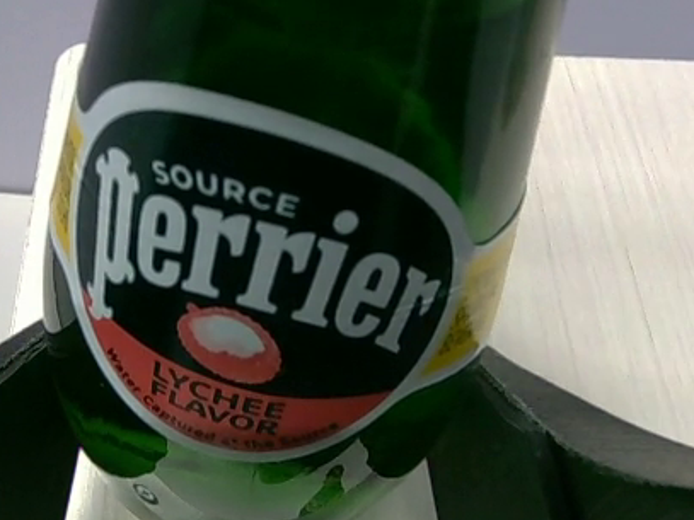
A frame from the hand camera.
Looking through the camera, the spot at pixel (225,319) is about 0.09 metres away.
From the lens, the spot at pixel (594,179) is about 0.23 metres away.
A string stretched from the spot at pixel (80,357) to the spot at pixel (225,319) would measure 0.03 metres.
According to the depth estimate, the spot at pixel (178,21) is 0.08 metres from the camera.
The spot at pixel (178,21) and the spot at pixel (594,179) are 0.18 metres apart.
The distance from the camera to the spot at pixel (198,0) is 0.08 metres.
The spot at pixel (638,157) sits 0.23 metres from the camera.
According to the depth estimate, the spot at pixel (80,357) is 0.10 metres from the camera.
